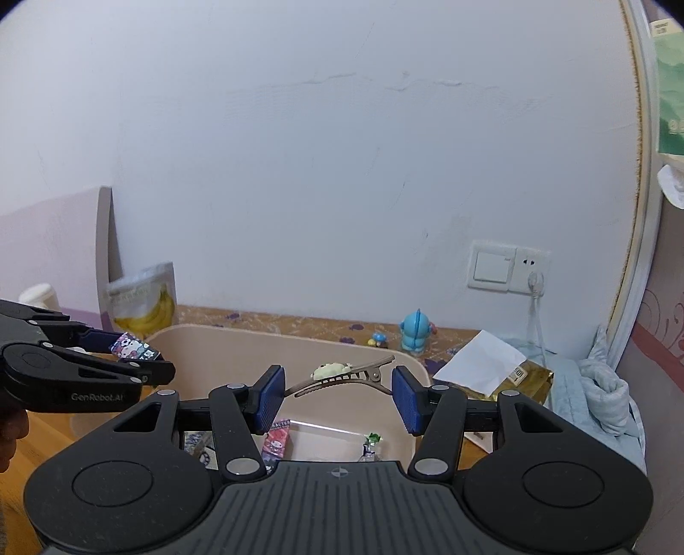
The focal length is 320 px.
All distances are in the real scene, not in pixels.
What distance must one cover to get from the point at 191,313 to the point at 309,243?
0.296 meters

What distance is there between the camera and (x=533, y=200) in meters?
0.490

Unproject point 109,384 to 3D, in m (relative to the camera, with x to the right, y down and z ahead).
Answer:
(-0.123, 0.045, 0.133)

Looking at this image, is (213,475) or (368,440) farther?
(368,440)

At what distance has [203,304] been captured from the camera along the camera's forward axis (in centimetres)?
65.9

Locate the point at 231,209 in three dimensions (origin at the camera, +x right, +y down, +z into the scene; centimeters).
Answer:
(-20.8, -17.2, 56.9)

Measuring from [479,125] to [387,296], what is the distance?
364 mm

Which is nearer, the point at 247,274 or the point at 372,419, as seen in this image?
the point at 372,419

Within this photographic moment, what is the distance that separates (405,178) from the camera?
1.683 feet

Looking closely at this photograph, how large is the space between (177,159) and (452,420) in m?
0.664

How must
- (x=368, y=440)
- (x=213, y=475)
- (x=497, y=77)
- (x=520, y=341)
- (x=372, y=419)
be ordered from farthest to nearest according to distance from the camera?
(x=520, y=341), (x=497, y=77), (x=372, y=419), (x=368, y=440), (x=213, y=475)

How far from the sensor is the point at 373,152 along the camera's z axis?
19.73 inches

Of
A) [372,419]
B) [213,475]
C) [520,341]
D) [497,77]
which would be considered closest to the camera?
[213,475]

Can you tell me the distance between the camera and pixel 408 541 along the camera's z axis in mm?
38

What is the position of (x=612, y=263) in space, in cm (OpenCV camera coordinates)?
(59.5, -8.0, 50.3)

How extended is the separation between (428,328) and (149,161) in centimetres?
64.8

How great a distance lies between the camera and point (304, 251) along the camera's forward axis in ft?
1.921

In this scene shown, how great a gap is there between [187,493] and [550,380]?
0.440m

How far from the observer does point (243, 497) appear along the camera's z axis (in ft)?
0.154

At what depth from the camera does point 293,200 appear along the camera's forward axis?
0.551m

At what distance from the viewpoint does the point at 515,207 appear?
502mm

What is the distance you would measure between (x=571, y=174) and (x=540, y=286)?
0.233m

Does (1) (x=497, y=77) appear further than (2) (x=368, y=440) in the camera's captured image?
Yes
